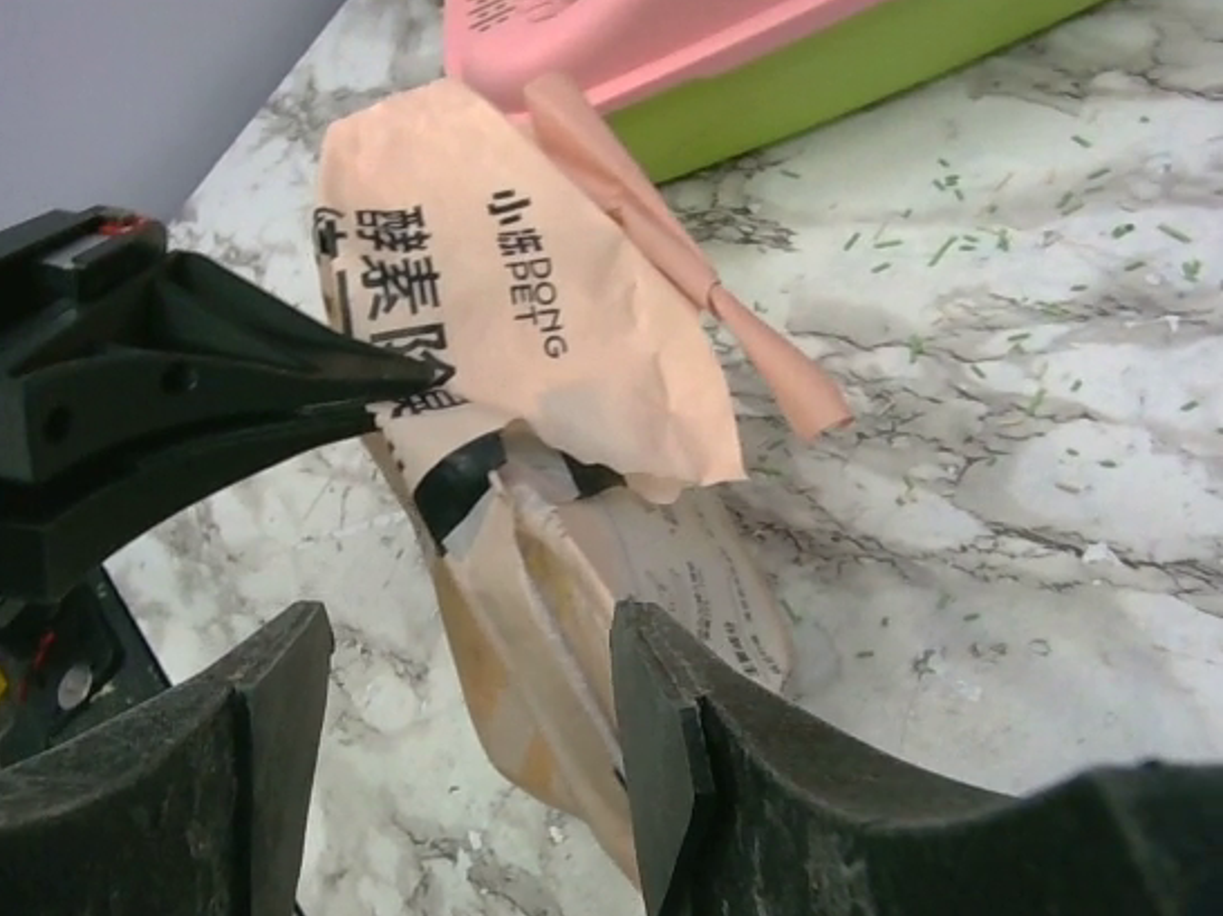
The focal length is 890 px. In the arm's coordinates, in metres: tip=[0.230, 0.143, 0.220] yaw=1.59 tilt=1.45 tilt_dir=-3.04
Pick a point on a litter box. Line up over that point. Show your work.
Litter box: at (708, 66)
Going straight down, the gripper lands at: (605, 704)
Gap right in the picture ≈ 0.039 m
Gap up in the picture ≈ 0.284 m
Picture right, in the arm's axes = (cos(yaw), sin(yaw)) = (cos(1.59), sin(1.59)) = (-0.019, 1.000)
Picture up, in the arm's axes = (-sin(yaw), cos(yaw)) = (-1.000, -0.019)
Move = gap right × picture right + gap up × picture up = 0.039 × (-0.019, 1.000) + 0.284 × (-1.000, -0.019) = (-0.285, 0.034) m
New position = tip + move = (0.230, 0.143) + (-0.285, 0.034) = (-0.055, 0.177) m
Length of the move = √((-0.285)² + 0.034²) = 0.287 m
Lined up already (within 0.02 m)? 0.287 ≥ 0.02, so no
